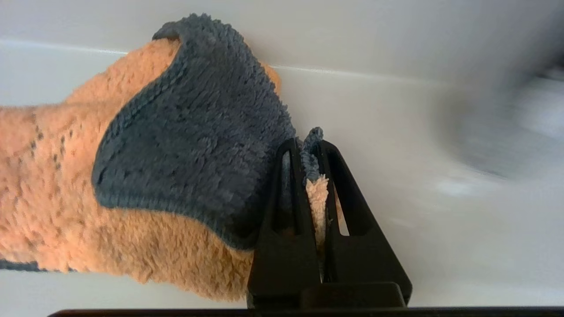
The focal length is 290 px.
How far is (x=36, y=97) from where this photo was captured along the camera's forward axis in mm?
185

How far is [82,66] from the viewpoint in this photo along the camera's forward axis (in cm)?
19.0

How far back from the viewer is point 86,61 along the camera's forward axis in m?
0.191
